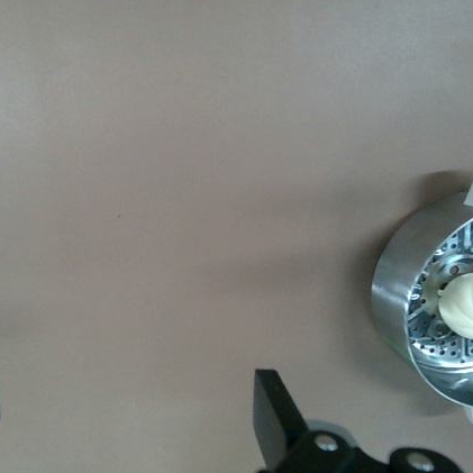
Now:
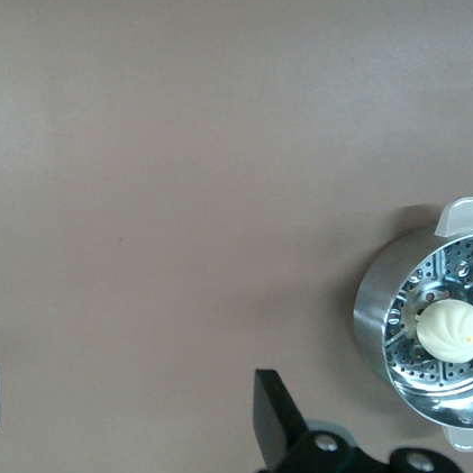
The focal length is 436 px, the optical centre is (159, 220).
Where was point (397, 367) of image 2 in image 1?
[416, 344]
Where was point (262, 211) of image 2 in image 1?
[273, 181]
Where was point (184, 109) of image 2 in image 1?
[186, 69]
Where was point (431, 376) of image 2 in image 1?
[453, 353]
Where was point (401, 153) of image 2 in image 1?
[428, 113]
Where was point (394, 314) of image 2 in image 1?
[416, 289]
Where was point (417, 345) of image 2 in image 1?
[438, 321]
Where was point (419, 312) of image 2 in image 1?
[442, 287]
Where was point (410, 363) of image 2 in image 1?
[430, 339]
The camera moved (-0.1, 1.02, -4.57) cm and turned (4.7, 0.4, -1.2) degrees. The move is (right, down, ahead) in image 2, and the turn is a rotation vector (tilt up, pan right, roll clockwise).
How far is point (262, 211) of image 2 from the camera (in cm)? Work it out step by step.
In image 1: (273, 181)
Lens distortion: small
With the camera's turn undone = (273, 181) rotated by (-4.7, -0.4, 1.2) degrees = (270, 219)
Disparity in x = 270 - 262 = 8 px, too small to triangulate
Estimated depth: about 55.1 cm
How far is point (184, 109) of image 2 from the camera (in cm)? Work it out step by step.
In image 1: (186, 69)
Lens distortion: small
With the camera's turn undone = (186, 69) rotated by (-4.7, -0.4, 1.2) degrees = (185, 109)
Disparity in x = 185 - 184 = 1 px, too small to triangulate
Estimated depth: about 53.3 cm
